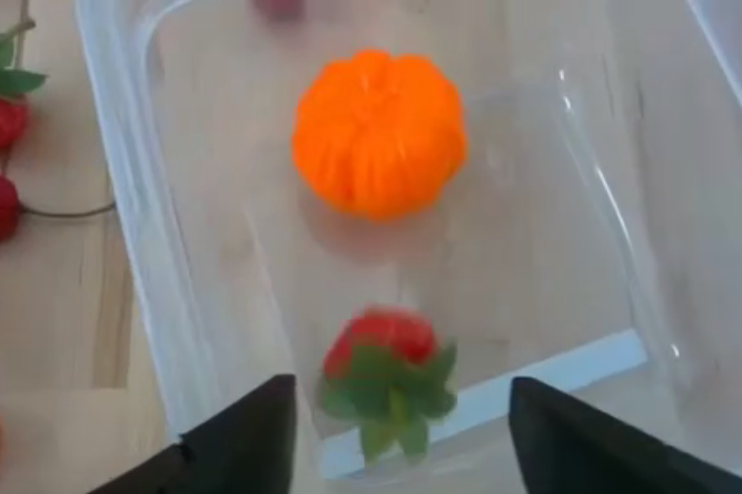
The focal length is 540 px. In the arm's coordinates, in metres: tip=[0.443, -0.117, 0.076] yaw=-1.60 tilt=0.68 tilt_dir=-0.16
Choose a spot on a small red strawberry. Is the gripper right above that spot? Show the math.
Small red strawberry: at (386, 375)
Where the gripper would land: (386, 414)
Error right in the picture ≈ 0.001 m
Error up in the picture ≈ 0.010 m
Picture right, in the arm's axes = (cos(yaw), sin(yaw)) = (cos(-1.60), sin(-1.60)) = (-0.029, -1.000)
Picture up, in the arm's axes = (-sin(yaw), cos(yaw)) = (1.000, -0.029)
Move = error right × picture right + error up × picture up = 0.001 × (-0.029, -1.000) + 0.010 × (1.000, -0.029) = (0.010, -0.001) m
Goal = tip + move = (0.443, -0.117) + (0.010, -0.001) = (0.453, -0.118) m
Distance to move = √(0.010² + (-0.001)²) = 0.010 m
Lined up (within 0.02 m)? 0.010 < 0.02, so yes
